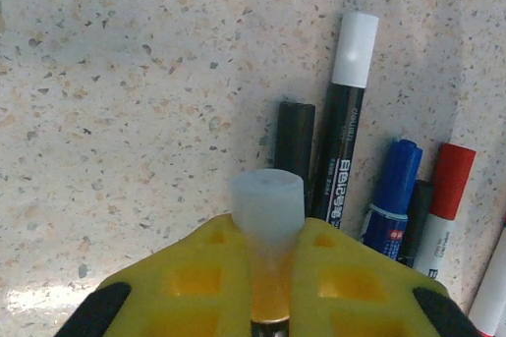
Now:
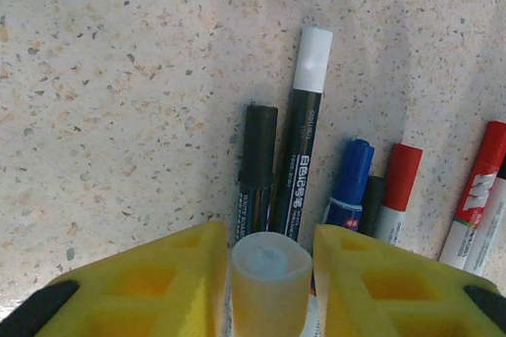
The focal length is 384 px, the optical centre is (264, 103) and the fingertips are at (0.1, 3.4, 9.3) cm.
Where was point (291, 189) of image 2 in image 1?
[329, 197]
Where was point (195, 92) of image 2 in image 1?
[220, 88]
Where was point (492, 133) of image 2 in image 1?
out of view
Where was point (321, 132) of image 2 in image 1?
[362, 131]
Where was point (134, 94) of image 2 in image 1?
[151, 91]
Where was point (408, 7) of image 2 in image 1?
out of view
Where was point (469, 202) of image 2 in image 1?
out of view
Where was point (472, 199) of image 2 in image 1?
out of view
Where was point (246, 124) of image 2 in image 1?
[278, 124]
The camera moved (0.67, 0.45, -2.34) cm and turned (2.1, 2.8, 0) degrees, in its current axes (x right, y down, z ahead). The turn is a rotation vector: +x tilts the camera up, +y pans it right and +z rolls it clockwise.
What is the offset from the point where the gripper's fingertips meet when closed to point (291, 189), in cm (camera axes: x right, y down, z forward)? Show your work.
Match in image 1: (329, 197)
Lens distortion: small
Corrected for the turn = (329, 197) rotated by (-2.1, -2.8, 0) degrees = (310, 211)
Disparity in y = 211 − 189 = 22 px
Pixels from centre = 211 − 103 = 108 px
Depth = (focal length × move down − pixels from centre × move ahead) / disparity = (384 × 0.45 − 108 × (-2.34)) / 22 = (172.8 − (-252.72)) / 22 = 425.52 / 22 = 19.3 cm
Right of the camera = (x − centre x) × depth / focal length = (291 − 264) × 19.3 / 384 = 1.4 cm
Down from the camera = (y − centre y) × depth / focal length = (189 − 103) × 19.3 / 384 = 4.3 cm
From the fingertips = (right, down, depth) − fingertips = (1.4, 4.3, 19.3) − (0.1, 3.4, 9.3) = (1.3, 0.9, 10.0) cm
Would the fingertips close on that exact spot? no
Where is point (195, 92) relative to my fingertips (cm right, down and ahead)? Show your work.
Match in image 1: (220, 88)
Lens distortion: small
Corrected for the turn = (220, 88) rotated by (-2.1, -2.8, 0) degrees = (201, 102)
Disparity in y = 102 − 92 = 10 px
Pixels from centre = 102 − 103 = -1 px
Depth = (focal length × move down − pixels from centre × move ahead) / disparity = (384 × 0.45 − (-1) × (-2.34)) / 10 = (172.8 − 2.34) / 10 = 170.46 / 10 = 17.0 cm
Right of the camera = (x − centre x) × depth / focal length = (195 − 264) × 17.0 / 384 = -3.1 cm
Down from the camera = (y − centre y) × depth / focal length = (92 − 103) × 17.0 / 384 = -0.5 cm
From the fingertips = (right, down, depth) − fingertips = (-3.1, -0.5, 17.0) − (0.1, 3.4, 9.3) = (-3.2, -3.9, 7.7) cm
Would the fingertips close on that exact spot? no
